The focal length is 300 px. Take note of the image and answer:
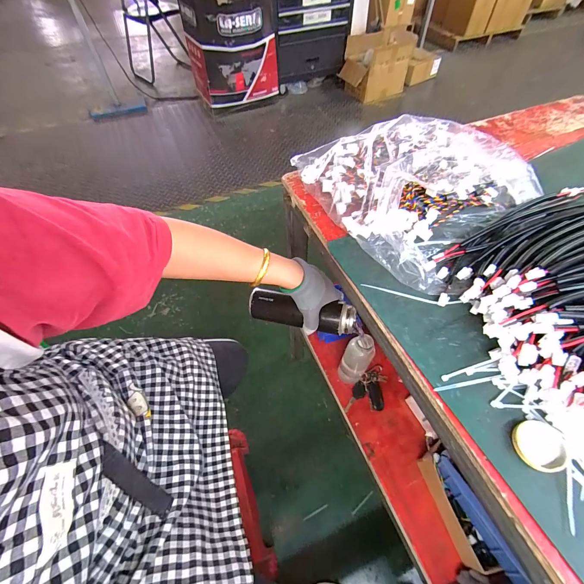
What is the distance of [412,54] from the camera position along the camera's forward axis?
219.4 centimetres

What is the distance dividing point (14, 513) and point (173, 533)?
0.848ft

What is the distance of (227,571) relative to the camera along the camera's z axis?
0.40 metres

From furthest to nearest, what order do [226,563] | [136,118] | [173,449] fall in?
[136,118] → [173,449] → [226,563]

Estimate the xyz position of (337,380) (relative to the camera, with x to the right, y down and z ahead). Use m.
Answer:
(0.112, 0.214, 0.727)

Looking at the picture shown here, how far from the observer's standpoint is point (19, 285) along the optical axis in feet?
0.69

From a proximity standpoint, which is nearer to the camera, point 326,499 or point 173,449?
point 173,449

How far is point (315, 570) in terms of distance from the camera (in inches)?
30.89

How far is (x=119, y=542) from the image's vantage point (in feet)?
1.16

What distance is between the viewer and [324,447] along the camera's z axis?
96.5cm

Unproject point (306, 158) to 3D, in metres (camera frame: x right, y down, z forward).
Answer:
(0.026, -0.239, 0.536)

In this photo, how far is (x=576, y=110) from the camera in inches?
25.66

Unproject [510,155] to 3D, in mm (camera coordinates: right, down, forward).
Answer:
(308, -193, 422)

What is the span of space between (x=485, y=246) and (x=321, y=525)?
2.857ft

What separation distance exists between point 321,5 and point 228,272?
2452 mm

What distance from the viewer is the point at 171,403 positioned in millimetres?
514

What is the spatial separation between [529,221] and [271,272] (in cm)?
35.7

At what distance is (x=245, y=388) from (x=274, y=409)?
0.12 m

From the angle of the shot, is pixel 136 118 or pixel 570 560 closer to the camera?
pixel 570 560

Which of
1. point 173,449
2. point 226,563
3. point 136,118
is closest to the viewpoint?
point 226,563

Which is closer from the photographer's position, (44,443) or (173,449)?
(44,443)

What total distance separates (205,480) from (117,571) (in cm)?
17.3

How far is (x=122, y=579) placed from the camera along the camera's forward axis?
13.88 inches
